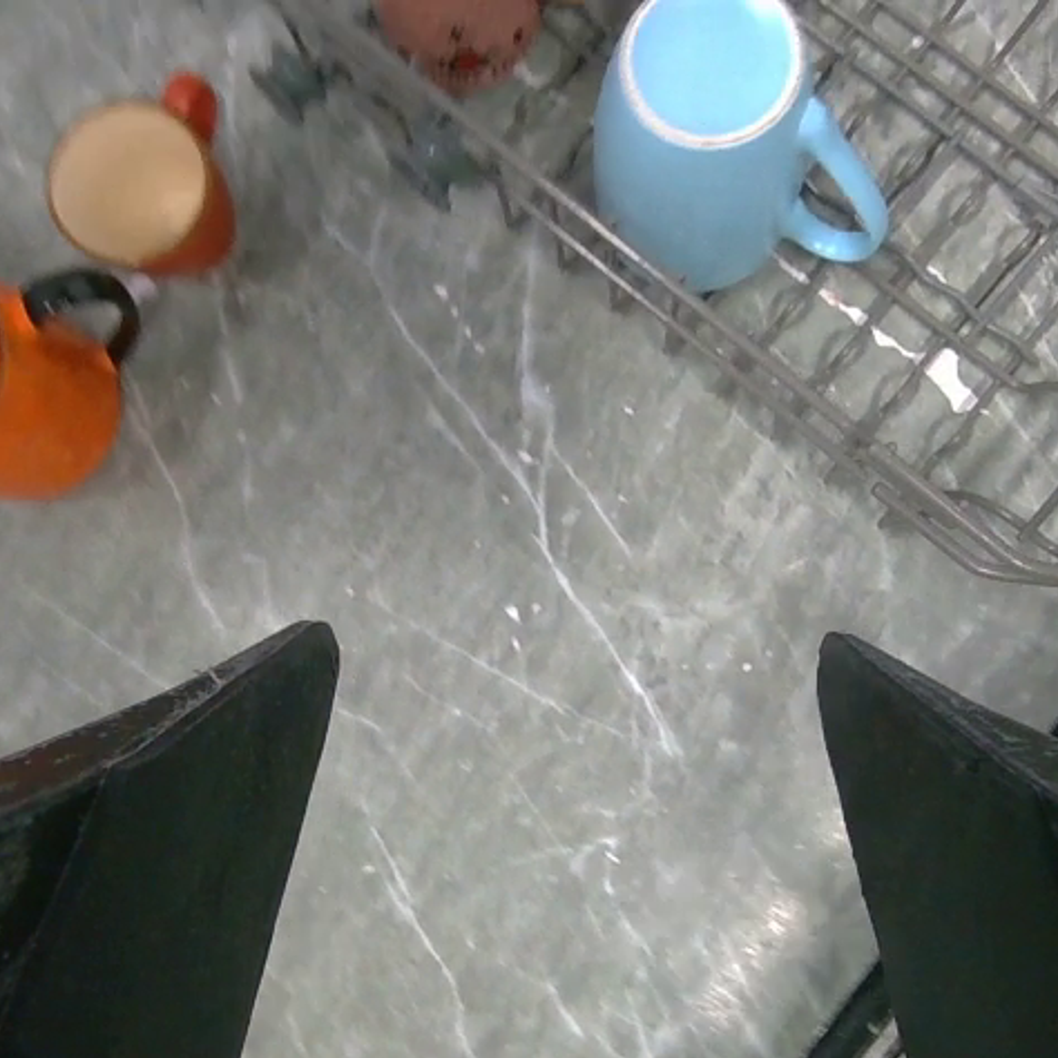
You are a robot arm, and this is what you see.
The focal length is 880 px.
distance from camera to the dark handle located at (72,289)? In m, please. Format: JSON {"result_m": 0.318}
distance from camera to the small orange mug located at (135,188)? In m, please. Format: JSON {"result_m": 0.337}
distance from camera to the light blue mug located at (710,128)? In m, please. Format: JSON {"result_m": 0.268}
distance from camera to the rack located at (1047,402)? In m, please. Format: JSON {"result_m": 0.373}
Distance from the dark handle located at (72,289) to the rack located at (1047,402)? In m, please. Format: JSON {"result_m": 0.393}
